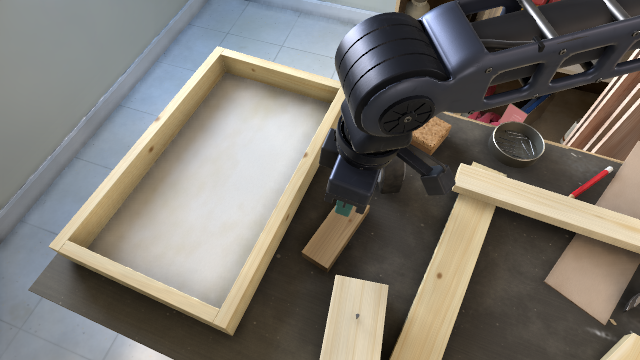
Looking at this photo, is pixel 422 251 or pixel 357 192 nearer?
pixel 357 192

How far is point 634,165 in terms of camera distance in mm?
644

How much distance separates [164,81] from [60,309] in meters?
1.228

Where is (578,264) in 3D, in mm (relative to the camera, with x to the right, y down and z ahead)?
(372, 122, 553)

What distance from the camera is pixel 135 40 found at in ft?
6.633

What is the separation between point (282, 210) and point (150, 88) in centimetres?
183.9

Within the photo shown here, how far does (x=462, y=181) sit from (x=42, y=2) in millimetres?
1737

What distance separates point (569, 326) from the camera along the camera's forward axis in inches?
20.13

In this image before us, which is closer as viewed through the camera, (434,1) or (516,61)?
(516,61)

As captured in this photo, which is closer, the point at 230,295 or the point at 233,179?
the point at 230,295

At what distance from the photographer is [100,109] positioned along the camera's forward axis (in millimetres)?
1912

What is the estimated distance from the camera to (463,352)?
49.6 centimetres

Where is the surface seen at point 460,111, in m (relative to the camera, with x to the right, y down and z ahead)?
(0.120, -0.059, 0.330)

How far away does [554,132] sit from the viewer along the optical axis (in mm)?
1845

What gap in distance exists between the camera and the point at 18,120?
1546mm

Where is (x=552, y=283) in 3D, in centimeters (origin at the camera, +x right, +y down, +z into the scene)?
(32.6, 14.5, 53.9)

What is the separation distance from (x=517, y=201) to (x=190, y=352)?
19.88 inches

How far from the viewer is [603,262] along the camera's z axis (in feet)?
1.819

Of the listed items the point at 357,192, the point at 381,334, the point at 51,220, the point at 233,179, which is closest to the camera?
the point at 357,192

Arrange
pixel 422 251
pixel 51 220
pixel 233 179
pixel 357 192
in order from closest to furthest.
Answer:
1. pixel 357 192
2. pixel 422 251
3. pixel 233 179
4. pixel 51 220

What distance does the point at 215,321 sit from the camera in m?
0.473

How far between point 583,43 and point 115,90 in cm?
212.2

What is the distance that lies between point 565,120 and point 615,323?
5.465ft
